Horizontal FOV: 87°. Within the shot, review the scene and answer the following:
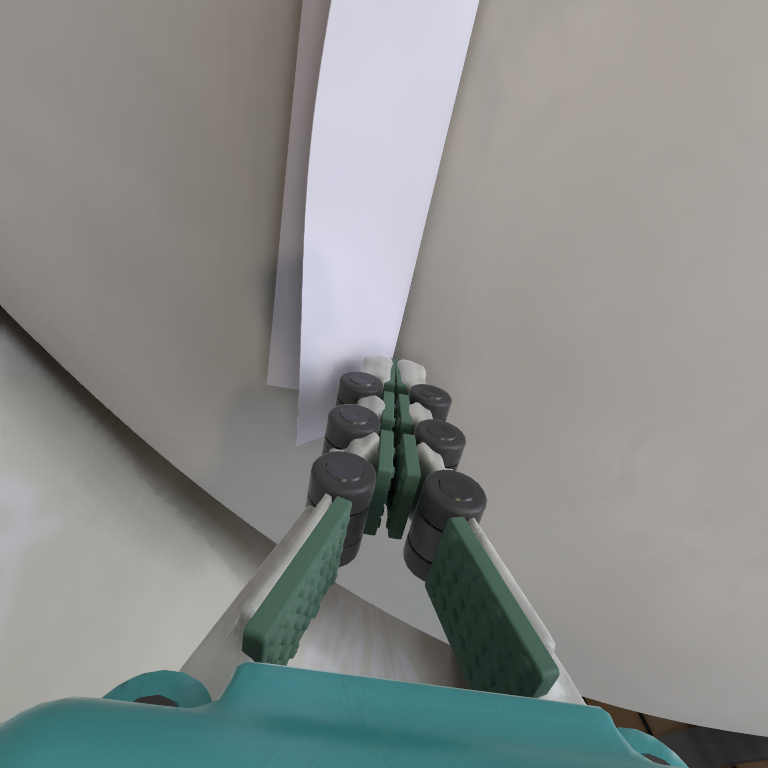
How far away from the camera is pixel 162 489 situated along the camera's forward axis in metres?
0.243

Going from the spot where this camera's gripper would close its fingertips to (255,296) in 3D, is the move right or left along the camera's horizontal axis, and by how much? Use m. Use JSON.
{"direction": "left", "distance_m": 0.059}

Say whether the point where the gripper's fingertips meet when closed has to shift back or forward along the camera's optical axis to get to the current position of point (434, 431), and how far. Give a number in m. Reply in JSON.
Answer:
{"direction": "back", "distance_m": 0.037}

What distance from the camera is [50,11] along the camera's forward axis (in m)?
0.136

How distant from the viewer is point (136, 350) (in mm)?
189

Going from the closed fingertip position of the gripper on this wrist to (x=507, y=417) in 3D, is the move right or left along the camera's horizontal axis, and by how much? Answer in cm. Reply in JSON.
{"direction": "right", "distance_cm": 6.1}

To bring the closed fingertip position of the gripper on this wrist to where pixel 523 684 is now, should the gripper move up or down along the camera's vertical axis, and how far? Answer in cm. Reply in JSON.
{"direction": "down", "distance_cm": 4.0}

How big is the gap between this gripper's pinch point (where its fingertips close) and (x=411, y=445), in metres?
0.044

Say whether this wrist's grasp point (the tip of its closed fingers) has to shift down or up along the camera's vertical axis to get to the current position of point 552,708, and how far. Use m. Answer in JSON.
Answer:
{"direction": "down", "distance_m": 0.030}

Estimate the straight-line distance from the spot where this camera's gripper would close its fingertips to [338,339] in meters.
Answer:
0.031

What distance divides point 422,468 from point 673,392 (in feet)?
0.533

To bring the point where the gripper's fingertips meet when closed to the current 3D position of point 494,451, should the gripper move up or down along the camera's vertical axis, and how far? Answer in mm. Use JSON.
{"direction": "down", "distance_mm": 29}

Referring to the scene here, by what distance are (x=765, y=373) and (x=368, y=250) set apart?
0.651ft

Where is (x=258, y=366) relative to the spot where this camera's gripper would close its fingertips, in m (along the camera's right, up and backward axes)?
(-0.062, 0.015, -0.043)

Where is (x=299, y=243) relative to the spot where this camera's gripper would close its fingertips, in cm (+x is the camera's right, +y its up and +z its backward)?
(-3.6, 6.3, -1.1)

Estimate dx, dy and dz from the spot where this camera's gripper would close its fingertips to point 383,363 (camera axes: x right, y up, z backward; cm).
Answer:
(-0.2, 1.4, 0.0)

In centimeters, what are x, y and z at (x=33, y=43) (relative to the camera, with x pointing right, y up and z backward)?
(-12.2, 11.9, -14.0)

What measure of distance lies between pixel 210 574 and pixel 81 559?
0.084m

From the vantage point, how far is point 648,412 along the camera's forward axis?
0.202 metres

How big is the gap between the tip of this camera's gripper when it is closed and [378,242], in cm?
6.1
